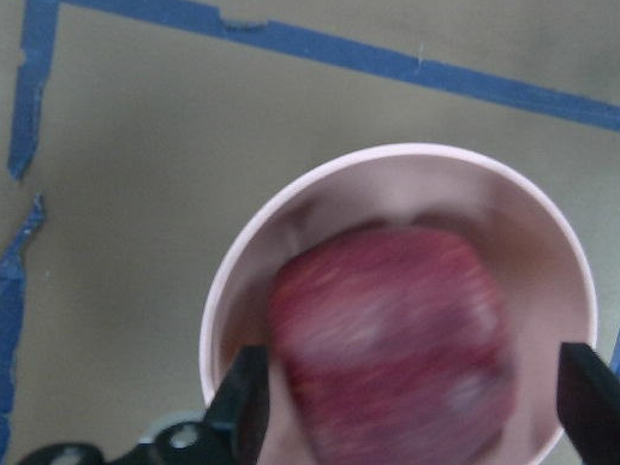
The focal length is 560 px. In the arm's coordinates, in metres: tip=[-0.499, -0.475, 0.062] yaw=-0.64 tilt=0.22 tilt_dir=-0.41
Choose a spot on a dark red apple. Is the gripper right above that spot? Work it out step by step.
Dark red apple: pixel (392, 337)
Going straight down, the gripper lands at: (411, 368)
Gap right in the image ~ -0.006 m
Gap up in the image ~ 0.009 m
Image right, in the arm's axes = (cos(yaw), sin(yaw)) = (cos(-0.64), sin(-0.64)) = (0.802, -0.597)
Image up, in the arm's axes = (-sin(yaw), cos(yaw)) = (0.597, 0.802)
Move = gap right * image right + gap up * image up = -0.006 * (0.802, -0.597) + 0.009 * (0.597, 0.802) = (0.001, 0.011) m
New position = tip + move = (-0.499, -0.475) + (0.001, 0.011) = (-0.498, -0.464) m
Length of the move = sqrt(0.001**2 + 0.011**2) = 0.011 m
Lined up (within 0.02 m)? 0.011 < 0.02, so yes
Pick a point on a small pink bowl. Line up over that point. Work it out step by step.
Small pink bowl: pixel (435, 185)
Going straight down, the gripper lands at: (411, 368)
Gap right in the image ~ 0.016 m
Gap up in the image ~ 0.049 m
Image right, in the arm's axes = (cos(yaw), sin(yaw)) = (cos(-0.64), sin(-0.64)) = (0.802, -0.597)
Image up, in the arm's axes = (-sin(yaw), cos(yaw)) = (0.597, 0.802)
Move = gap right * image right + gap up * image up = 0.016 * (0.802, -0.597) + 0.049 * (0.597, 0.802) = (0.042, 0.030) m
New position = tip + move = (-0.499, -0.475) + (0.042, 0.030) = (-0.457, -0.445) m
Length of the move = sqrt(0.042**2 + 0.030**2) = 0.052 m
Already lined up (within 0.02 m)? 0.052 >= 0.02, so no
